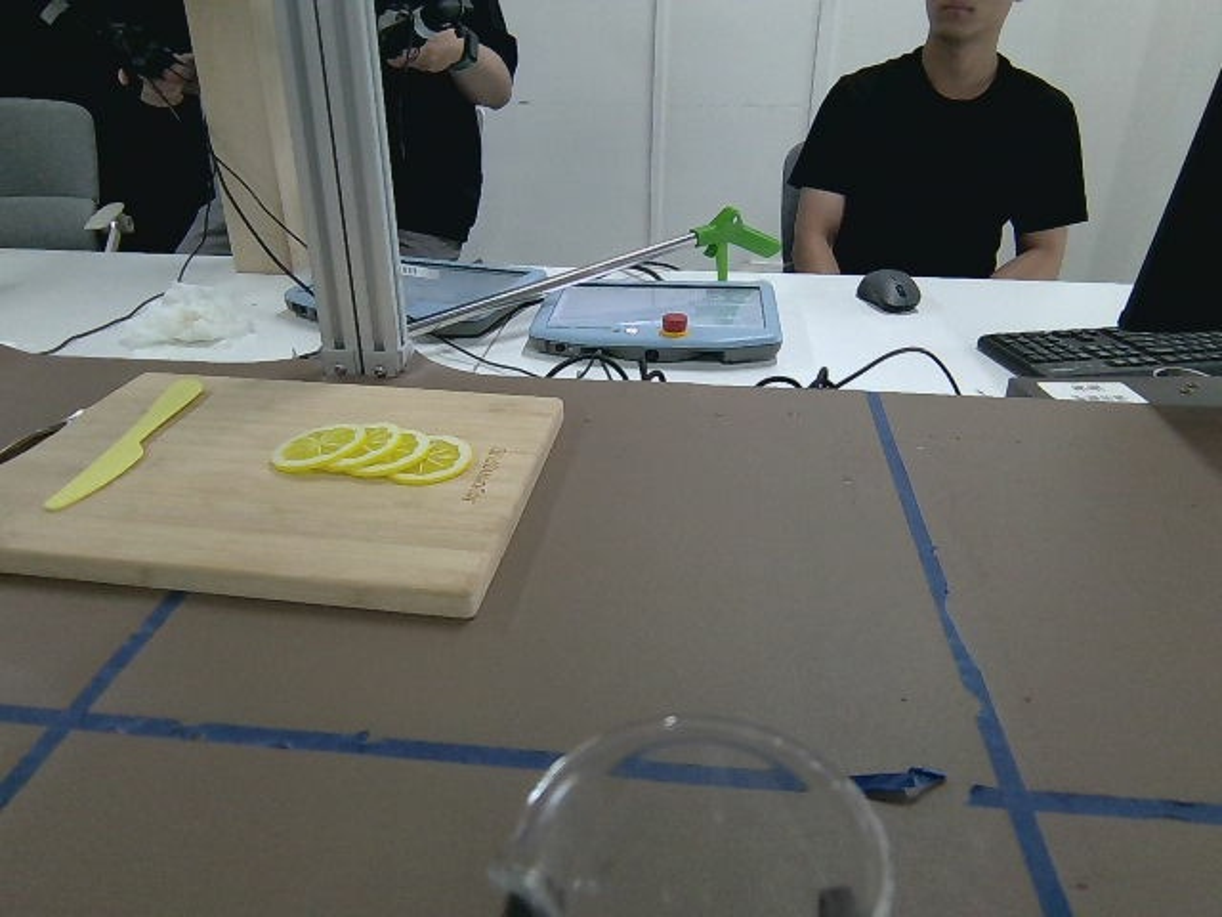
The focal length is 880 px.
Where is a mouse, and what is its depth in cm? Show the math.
Pixel: (888, 291)
Opposite edges: (858, 291), (919, 291)
Span in pixels = 919 - 858 = 61 px
True span ≈ 8.1 cm
Distance = focal length * true span / span in pixels = 880 * 8.1 / 61 = 116.9 cm
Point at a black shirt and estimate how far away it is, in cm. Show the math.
Pixel: (930, 170)
Opposite edges: (797, 163), (1081, 163)
Span in pixels = 1081 - 797 = 284 px
True span ≈ 50.4 cm
Distance = focal length * true span / span in pixels = 880 * 50.4 / 284 = 156.2 cm
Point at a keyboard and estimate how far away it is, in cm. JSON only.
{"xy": [1083, 352], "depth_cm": 99.7}
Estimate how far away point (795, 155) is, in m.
1.761
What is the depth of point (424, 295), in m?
1.135
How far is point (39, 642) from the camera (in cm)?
42.5
